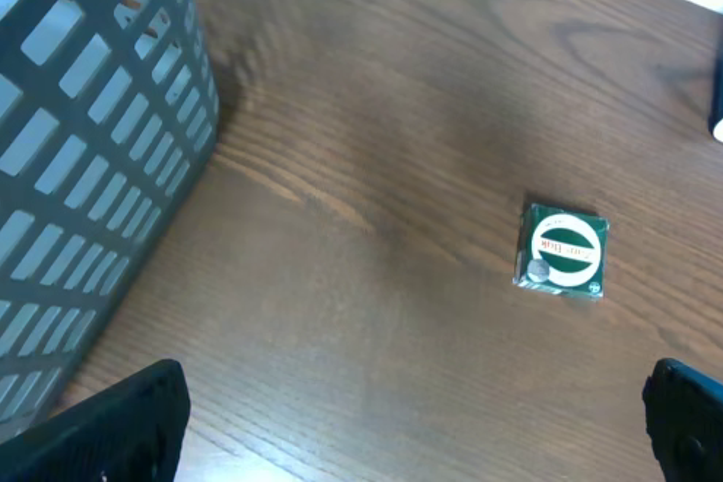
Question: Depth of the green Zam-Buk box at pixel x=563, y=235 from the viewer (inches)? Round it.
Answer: 14

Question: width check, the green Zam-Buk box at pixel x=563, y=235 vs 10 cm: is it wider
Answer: No

